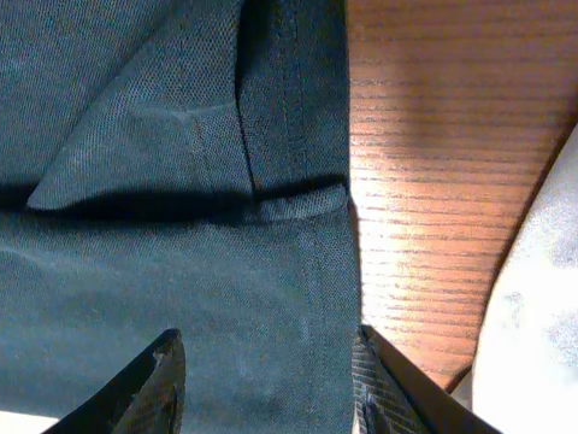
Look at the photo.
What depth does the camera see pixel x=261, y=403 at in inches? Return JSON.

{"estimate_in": 7.3}

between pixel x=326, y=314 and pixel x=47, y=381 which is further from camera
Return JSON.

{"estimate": "pixel x=47, y=381"}

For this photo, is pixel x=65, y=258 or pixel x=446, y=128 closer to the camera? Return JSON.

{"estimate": "pixel x=446, y=128"}

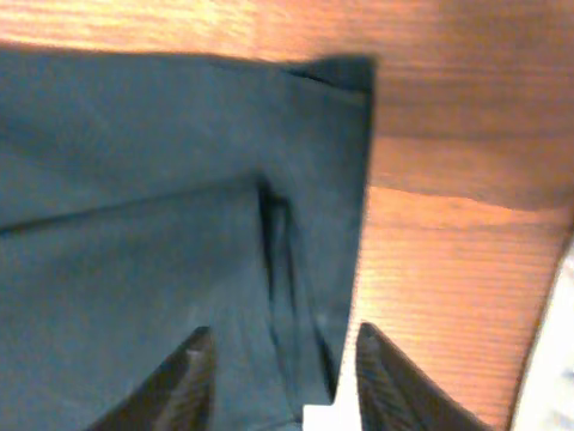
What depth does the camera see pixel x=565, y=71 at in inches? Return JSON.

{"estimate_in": 7.9}

